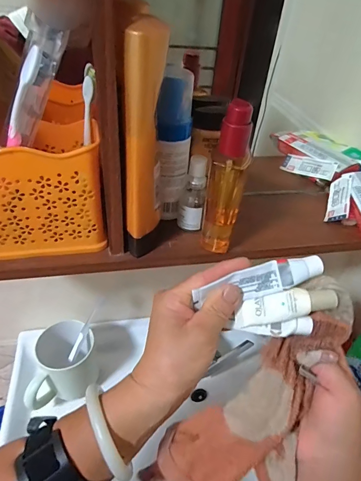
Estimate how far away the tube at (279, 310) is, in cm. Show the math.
Endpoints: (234, 319), (336, 293)
Real span ≈ 9.1 cm
Apparent span = sqrt((336 - 234)^2 + (319 - 293)^2) = 105 px
Focal length ≈ 330 px
Depth = focal length * real span / apparent span = 330 * 9.1 / 105 = 28.6 cm
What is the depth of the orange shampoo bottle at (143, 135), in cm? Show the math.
Endpoints: (144, 13), (144, 253)
Real span ≈ 21.4 cm
Apparent span = 253 - 13 = 240 px
Depth = focal length * real span / apparent span = 330 * 21.4 / 240 = 29.4 cm
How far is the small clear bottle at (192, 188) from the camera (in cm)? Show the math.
Endpoints: (197, 155), (187, 231)
Real span ≈ 8.7 cm
Apparent span = sqrt((197 - 187)^2 + (231 - 155)^2) = 77 px
Depth = focal length * real span / apparent span = 330 * 8.7 / 77 = 37.3 cm
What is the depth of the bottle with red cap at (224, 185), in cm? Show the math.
Endpoints: (243, 99), (209, 251)
Real span ≈ 15.4 cm
Apparent span = sqrt((243 - 209)^2 + (251 - 99)^2) = 156 px
Depth = focal length * real span / apparent span = 330 * 15.4 / 156 = 32.6 cm
